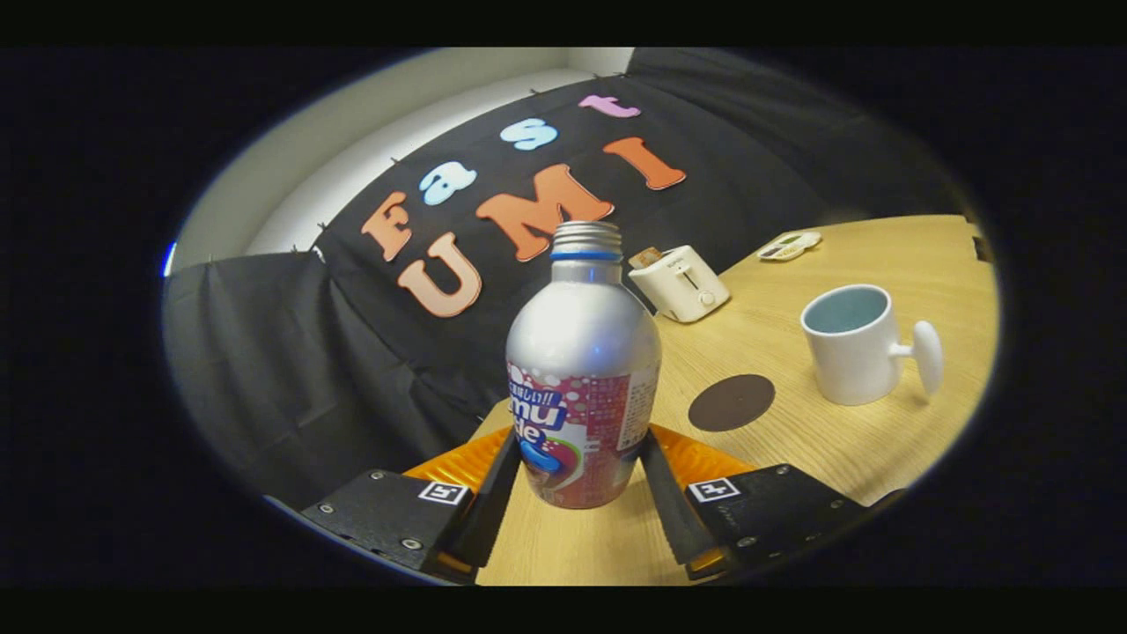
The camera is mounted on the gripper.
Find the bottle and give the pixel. (583,370)
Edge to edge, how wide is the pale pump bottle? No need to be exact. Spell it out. No pale pump bottle visible
